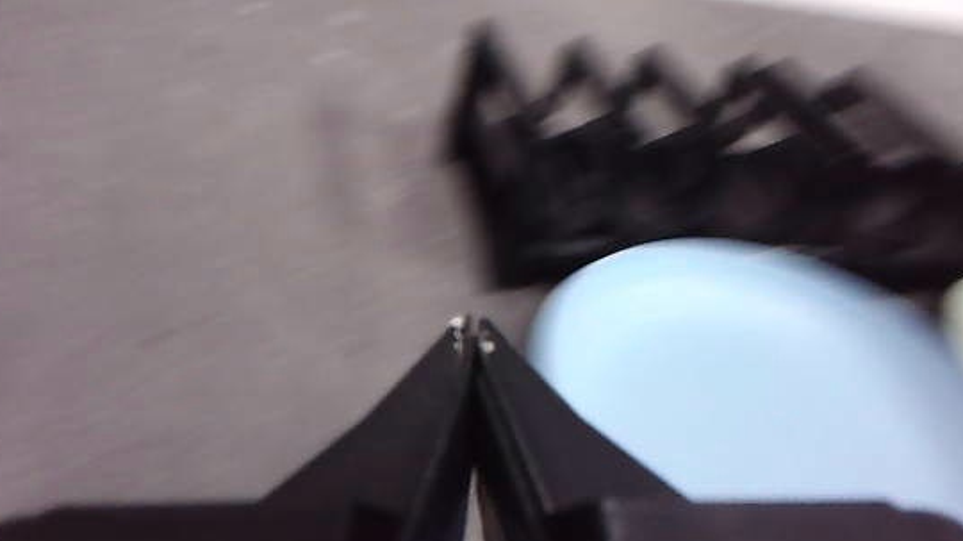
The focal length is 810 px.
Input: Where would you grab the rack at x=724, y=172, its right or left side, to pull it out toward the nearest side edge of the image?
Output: right
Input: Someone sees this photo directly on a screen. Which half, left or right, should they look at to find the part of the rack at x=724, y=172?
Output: right
